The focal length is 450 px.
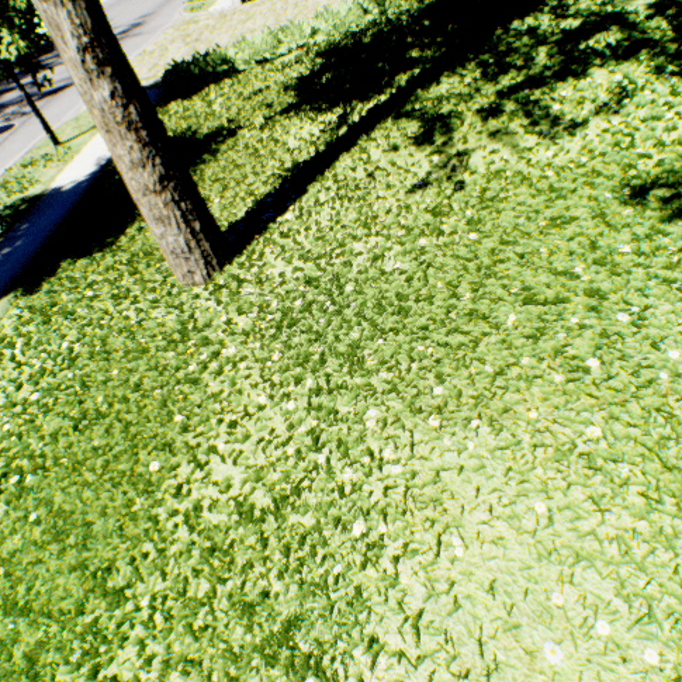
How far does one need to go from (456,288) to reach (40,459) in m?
4.58

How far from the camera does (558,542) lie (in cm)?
281

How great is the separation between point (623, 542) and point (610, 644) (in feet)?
1.77

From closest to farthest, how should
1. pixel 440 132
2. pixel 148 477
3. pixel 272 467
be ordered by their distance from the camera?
1. pixel 272 467
2. pixel 148 477
3. pixel 440 132

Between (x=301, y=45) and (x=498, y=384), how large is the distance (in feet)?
40.0

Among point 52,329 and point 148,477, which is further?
point 52,329

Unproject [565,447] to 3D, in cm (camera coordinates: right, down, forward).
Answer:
(156, 73, 321)

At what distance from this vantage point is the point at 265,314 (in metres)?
5.04

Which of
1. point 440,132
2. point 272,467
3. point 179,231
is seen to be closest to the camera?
point 272,467

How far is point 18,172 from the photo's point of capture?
426 inches

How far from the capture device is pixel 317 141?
24.6ft

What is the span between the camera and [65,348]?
19.2 feet

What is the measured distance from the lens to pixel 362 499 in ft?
11.2

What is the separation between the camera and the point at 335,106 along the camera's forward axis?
8.20 meters

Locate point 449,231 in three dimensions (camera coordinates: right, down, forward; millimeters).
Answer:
(1225, -1254, 5028)

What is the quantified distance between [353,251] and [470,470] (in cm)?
296

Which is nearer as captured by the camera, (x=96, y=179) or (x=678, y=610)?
(x=678, y=610)

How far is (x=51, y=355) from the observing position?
5.91 meters

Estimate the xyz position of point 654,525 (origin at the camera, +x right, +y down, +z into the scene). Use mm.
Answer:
(1837, 1068, 2739)

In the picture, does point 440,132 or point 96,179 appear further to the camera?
point 96,179

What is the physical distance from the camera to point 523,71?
6.68 metres

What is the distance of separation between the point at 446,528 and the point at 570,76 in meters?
6.52

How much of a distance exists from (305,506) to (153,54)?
1948 centimetres
